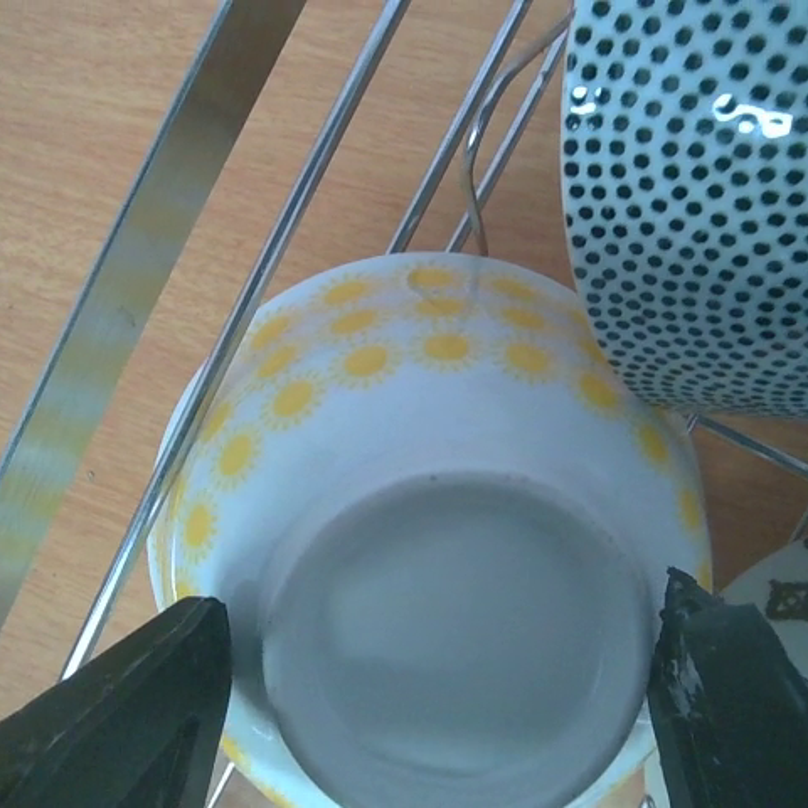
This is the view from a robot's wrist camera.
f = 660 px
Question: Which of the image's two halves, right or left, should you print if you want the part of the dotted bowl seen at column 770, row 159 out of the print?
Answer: Left

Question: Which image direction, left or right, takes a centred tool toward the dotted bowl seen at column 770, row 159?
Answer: Right

